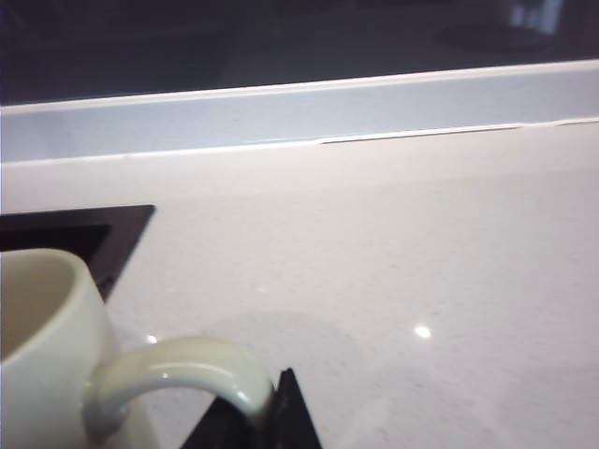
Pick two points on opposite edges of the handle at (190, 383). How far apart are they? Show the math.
True span ≈ 3.7 cm
Endpoints: (85, 396), (268, 375)
Apparent span = √((268 − 85)² + (396 − 375)²) = 184 px
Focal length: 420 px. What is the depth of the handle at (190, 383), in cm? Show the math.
Depth = focal length × true span ÷ apparent span = 420 × 3.7 ÷ 184 = 8.4 cm
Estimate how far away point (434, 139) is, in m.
0.41
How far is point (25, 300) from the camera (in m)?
0.12
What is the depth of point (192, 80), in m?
0.41
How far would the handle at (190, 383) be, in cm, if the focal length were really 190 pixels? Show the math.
Depth = focal length × true span ÷ apparent span = 190 × 3.7 ÷ 184 = 3.8 cm
